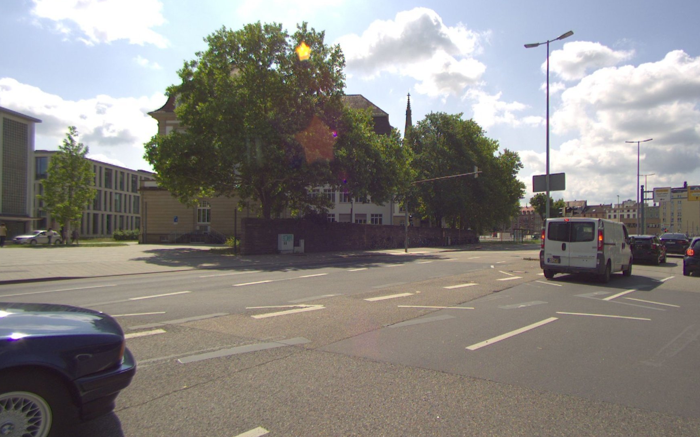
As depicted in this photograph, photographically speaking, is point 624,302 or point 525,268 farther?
point 525,268

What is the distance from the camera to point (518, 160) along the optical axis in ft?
188

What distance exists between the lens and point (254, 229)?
26203 millimetres

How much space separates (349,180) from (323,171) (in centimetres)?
249

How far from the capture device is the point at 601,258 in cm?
1224

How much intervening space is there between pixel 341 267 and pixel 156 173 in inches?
632

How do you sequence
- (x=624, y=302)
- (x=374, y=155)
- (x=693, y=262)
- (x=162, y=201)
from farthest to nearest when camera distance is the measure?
(x=162, y=201) > (x=374, y=155) > (x=693, y=262) > (x=624, y=302)

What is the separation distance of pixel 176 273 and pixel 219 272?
161cm

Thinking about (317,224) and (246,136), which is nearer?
(246,136)

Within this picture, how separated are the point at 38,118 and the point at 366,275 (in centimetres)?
4743

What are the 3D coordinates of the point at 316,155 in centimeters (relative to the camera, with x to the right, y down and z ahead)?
(-197, -349, 2319)

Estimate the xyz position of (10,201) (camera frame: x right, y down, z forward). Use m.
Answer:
(-34.67, -1.63, 41.23)

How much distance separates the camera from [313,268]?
1617 centimetres

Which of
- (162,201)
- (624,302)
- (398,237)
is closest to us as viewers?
(624,302)

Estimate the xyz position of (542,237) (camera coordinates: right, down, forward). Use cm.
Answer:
(616, 58, 1266)

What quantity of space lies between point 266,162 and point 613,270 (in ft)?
67.8

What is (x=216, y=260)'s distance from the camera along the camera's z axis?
20248mm

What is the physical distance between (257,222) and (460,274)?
16.7 metres

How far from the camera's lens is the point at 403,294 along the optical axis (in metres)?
8.87

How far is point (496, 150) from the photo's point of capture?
185ft

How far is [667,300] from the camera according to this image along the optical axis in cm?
854

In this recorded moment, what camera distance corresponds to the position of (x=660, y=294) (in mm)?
9417

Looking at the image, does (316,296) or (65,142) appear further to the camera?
(65,142)
